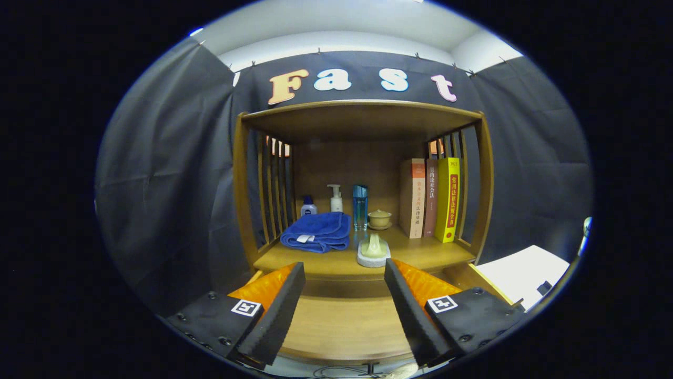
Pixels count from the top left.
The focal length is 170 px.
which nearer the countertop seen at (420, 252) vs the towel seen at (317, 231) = countertop
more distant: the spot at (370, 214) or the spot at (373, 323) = spot at (370, 214)
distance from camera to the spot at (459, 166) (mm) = 393
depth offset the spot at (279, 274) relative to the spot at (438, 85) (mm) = -690
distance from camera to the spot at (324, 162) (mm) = 655
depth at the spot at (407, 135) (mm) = 513
